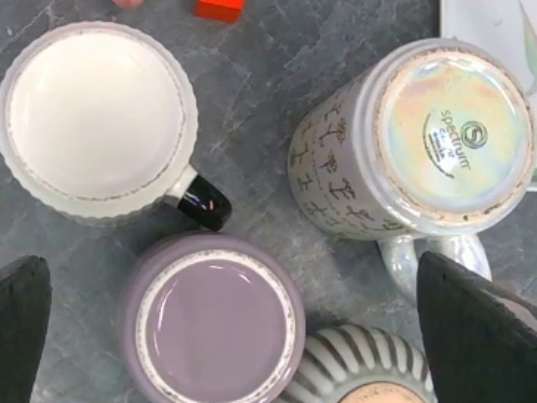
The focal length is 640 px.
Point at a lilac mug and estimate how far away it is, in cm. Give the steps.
Position in the image: (213, 318)
Opposite edges: (133, 378), (300, 301)
Size in the image = sqrt((300 - 133)^2 + (378 - 301)^2) = 184 px
Physical size ≈ 7.9 cm
Depth = focal length * physical size / size in the image = 640 * 7.9 / 184 = 27.5 cm
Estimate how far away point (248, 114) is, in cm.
37.6
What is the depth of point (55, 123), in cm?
26.2
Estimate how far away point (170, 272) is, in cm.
27.6
